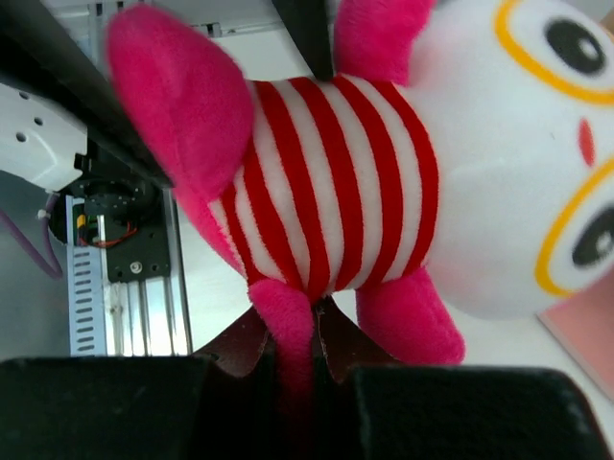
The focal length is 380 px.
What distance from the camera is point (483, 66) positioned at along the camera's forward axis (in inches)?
4.03

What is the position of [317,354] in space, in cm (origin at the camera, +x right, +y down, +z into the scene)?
(0.2, 2.5, 7.6)

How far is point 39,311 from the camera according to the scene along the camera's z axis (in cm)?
43.0

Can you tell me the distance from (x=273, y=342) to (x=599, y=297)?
48.8cm

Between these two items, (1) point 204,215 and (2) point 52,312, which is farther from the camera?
(2) point 52,312

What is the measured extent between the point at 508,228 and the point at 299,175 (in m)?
0.07

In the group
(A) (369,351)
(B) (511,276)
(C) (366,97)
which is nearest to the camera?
(A) (369,351)

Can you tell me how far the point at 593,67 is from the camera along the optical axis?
4.11 inches

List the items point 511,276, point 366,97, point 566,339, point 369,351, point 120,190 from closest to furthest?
point 369,351 < point 366,97 < point 511,276 < point 120,190 < point 566,339

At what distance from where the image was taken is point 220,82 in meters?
0.09

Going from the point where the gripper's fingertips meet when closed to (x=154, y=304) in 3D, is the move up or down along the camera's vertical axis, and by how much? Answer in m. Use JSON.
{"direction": "down", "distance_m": 0.063}

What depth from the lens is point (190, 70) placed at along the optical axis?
80mm

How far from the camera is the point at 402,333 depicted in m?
0.11

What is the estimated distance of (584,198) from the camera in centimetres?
10.7

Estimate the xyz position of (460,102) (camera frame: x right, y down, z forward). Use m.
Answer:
(0.043, -0.036, 0.104)

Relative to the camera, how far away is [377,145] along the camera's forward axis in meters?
0.10

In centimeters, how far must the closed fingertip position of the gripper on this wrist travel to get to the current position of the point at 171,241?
34.6

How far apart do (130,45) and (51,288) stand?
458 millimetres

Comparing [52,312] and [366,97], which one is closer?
[366,97]

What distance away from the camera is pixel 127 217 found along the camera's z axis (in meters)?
0.43

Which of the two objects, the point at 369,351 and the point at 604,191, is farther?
the point at 604,191

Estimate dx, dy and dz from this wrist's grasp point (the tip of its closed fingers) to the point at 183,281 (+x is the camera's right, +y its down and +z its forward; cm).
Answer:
(-14.3, 3.7, 29.7)

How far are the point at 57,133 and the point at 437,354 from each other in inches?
12.75

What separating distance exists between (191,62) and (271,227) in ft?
0.14

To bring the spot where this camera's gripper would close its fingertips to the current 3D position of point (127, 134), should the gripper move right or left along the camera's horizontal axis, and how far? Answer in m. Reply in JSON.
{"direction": "left", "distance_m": 0.043}

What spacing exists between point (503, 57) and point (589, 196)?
4.7 cm

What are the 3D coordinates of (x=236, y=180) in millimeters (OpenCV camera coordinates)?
(-18, -13, 94)
